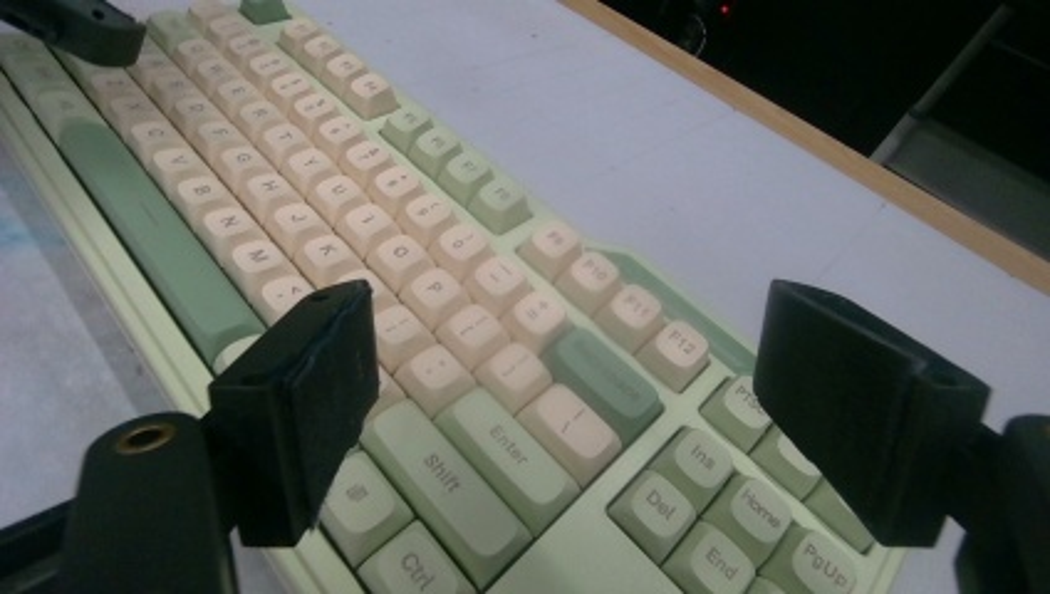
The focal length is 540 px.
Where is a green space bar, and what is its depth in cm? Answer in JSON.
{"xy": [216, 318], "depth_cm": 15.3}
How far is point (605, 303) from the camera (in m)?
0.18
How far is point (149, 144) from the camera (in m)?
0.19
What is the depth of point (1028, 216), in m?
1.30
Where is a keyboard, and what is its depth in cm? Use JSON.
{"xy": [573, 464], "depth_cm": 14.6}
